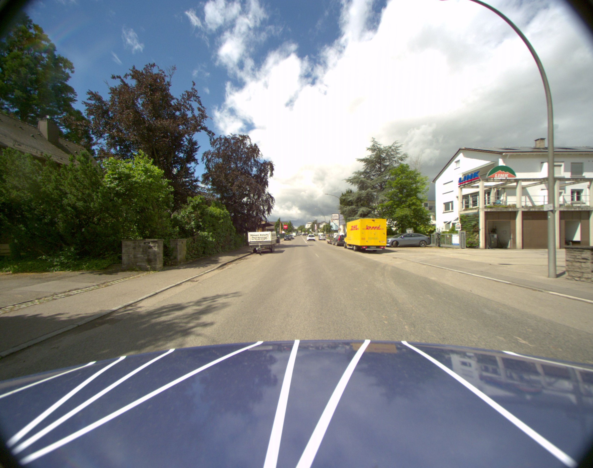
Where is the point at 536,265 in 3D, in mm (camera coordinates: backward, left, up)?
(-10766, -12350, -1498)

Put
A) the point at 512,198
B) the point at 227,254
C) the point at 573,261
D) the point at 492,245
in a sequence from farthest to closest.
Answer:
the point at 512,198
the point at 492,245
the point at 227,254
the point at 573,261

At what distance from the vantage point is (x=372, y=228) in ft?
55.4

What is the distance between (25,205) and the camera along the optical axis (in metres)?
7.48

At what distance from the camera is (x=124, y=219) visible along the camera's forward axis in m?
9.41

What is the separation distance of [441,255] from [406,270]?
8.34 meters

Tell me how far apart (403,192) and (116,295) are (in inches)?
1058

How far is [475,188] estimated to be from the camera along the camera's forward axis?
2147 cm

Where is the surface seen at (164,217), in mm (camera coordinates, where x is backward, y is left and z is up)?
(-10543, 6729, 970)

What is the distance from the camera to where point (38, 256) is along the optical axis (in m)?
8.77

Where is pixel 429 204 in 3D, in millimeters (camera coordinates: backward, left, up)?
(-50821, -32279, 7722)

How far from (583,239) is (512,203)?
19.6ft

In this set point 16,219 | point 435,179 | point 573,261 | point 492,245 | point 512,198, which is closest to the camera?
point 573,261

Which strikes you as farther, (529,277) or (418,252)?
(418,252)

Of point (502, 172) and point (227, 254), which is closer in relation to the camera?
point (227, 254)

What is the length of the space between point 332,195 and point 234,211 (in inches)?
866

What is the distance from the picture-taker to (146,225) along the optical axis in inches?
464

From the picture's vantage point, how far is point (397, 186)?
2490 cm

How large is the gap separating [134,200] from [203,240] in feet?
13.5

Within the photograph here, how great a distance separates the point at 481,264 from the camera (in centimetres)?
1084

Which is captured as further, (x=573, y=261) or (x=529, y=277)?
(x=529, y=277)

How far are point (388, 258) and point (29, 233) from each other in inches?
746

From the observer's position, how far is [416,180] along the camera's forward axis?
24.7m
